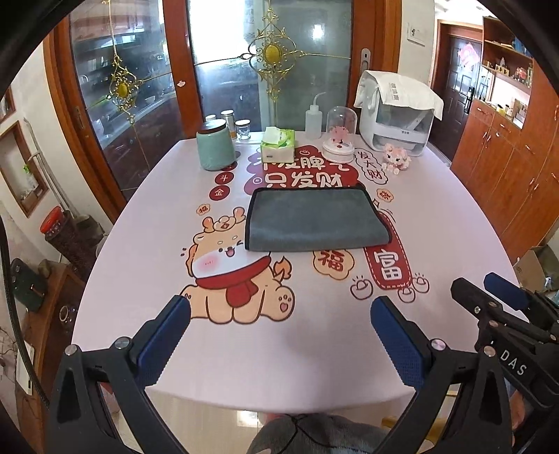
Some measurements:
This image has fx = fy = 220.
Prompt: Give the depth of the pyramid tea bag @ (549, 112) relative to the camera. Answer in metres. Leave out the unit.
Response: No pyramid tea bag visible

Prompt: What's the range from the camera to the table @ (147, 245)? Answer in metres. Leave out the unit.
Response: 0.437

